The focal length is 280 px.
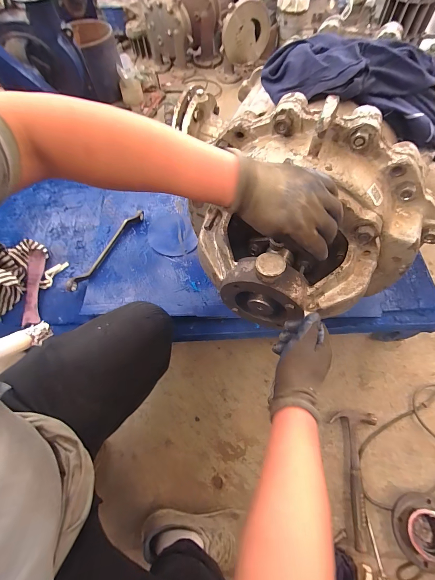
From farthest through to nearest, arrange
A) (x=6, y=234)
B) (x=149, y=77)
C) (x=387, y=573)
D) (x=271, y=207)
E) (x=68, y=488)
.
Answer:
(x=149, y=77)
(x=6, y=234)
(x=387, y=573)
(x=68, y=488)
(x=271, y=207)

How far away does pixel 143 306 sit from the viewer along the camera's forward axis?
0.616 metres

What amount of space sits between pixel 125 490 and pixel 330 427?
61.0cm

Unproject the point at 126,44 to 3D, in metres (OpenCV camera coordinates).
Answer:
(-0.579, -1.568, 1.761)

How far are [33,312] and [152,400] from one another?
1.405 feet

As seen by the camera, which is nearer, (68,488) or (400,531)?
(68,488)

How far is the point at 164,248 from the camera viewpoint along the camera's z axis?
83.7 centimetres

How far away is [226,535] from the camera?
0.640 meters

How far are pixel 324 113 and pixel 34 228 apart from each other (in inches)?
35.38

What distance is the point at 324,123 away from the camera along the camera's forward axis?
37.0cm

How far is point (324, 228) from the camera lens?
36.2 centimetres

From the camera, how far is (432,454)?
30.31 inches

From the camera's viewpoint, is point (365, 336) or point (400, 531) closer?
point (400, 531)

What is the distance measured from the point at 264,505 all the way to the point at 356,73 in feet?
1.980

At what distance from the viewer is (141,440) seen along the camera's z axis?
822mm

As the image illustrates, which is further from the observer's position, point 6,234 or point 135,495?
point 6,234

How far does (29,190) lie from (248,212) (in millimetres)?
936

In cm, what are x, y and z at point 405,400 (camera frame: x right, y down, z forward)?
(57.0, 33.6, 83.8)

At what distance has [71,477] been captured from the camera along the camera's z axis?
1.415 feet

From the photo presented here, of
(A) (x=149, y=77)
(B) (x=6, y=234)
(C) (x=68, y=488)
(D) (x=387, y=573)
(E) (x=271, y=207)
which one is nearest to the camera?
(E) (x=271, y=207)

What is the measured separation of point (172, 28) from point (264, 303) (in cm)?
176.3

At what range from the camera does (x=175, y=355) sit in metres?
0.920

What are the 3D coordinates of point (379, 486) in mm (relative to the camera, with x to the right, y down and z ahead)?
(433, 526, 740)
